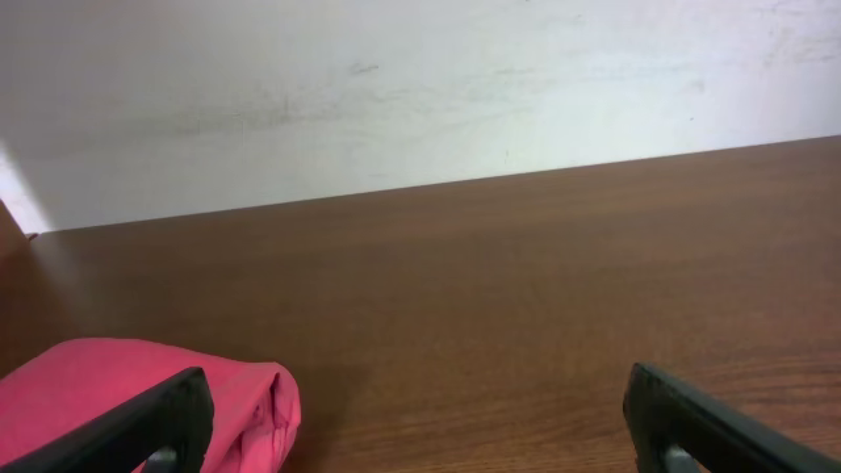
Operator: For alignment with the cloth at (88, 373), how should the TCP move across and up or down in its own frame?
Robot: left 0.216 m, down 0.128 m
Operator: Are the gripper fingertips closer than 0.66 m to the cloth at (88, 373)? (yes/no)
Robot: yes
